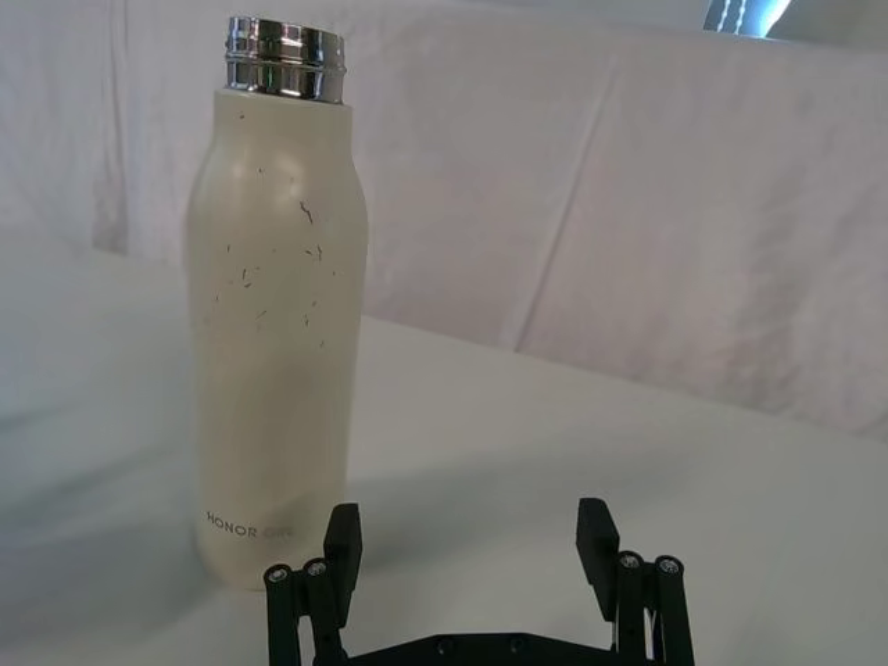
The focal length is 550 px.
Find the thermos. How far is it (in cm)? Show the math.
Position in the image: (274, 335)
Edge pixels: (188, 298), (361, 308)
Size in the image = sqrt((361 - 188)**2 + (308 - 298)**2) = 173 px
True size ~ 6.3 cm
Depth = focal length * true size / size in the image = 550 * 6.3 / 173 = 20.0 cm
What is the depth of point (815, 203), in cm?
47.8
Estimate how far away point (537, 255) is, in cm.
55.1
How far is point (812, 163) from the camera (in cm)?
46.9
